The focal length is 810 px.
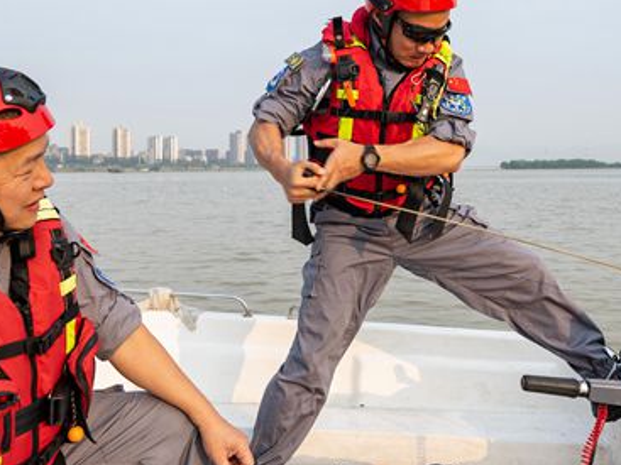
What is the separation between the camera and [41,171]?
5.54ft

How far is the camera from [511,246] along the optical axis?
3058 millimetres

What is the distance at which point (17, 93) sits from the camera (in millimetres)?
1618

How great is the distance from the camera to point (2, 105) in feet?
5.16

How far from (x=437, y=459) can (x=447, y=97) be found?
4.51 ft

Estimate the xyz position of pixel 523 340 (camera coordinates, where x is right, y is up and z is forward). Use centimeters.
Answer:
(98, -50, 380)

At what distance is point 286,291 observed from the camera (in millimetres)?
8789

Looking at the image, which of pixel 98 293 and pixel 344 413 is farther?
pixel 344 413

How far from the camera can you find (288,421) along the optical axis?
2.78 m

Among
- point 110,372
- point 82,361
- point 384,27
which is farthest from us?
point 110,372

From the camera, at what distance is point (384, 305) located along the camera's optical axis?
7749mm

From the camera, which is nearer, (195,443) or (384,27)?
(195,443)

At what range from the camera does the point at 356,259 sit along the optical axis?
2911 millimetres

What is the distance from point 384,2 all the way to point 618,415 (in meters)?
1.59

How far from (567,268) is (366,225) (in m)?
8.14

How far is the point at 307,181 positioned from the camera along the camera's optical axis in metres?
2.67

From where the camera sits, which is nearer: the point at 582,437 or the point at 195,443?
the point at 195,443

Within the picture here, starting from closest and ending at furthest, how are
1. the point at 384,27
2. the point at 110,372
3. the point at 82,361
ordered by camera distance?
the point at 82,361 → the point at 384,27 → the point at 110,372

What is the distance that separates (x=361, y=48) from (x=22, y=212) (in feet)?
5.37

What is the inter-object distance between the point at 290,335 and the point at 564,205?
2237 centimetres

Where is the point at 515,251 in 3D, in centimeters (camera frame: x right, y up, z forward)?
(75, -7, 303)

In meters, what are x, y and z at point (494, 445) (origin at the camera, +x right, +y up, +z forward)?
(0.71, -0.82, 3.14)

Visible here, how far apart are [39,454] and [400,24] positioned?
186cm
